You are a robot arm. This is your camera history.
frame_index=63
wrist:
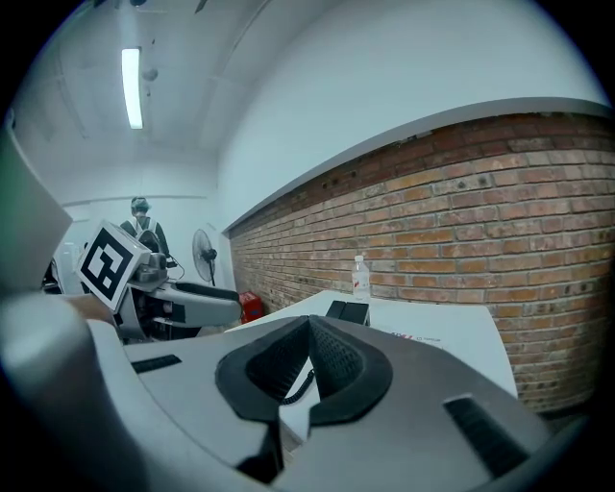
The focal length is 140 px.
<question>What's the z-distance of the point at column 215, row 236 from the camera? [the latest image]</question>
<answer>Approximately 2.423m.</answer>
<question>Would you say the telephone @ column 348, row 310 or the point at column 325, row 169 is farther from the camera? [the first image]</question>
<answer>The point at column 325, row 169.</answer>
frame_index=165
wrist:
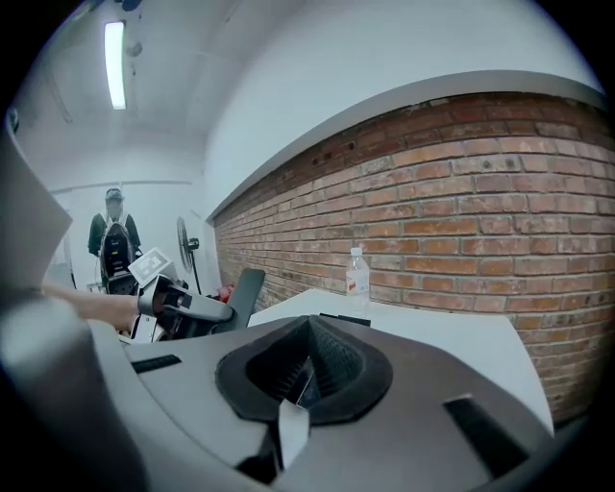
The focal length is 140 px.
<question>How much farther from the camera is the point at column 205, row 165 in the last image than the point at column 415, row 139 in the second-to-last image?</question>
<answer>1.601m.</answer>
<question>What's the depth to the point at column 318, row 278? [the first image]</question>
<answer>Approximately 0.921m.</answer>
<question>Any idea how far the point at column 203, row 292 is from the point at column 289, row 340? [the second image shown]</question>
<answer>Approximately 2.866m.</answer>
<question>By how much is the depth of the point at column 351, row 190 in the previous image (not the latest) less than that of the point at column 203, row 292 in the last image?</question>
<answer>1.438m.</answer>
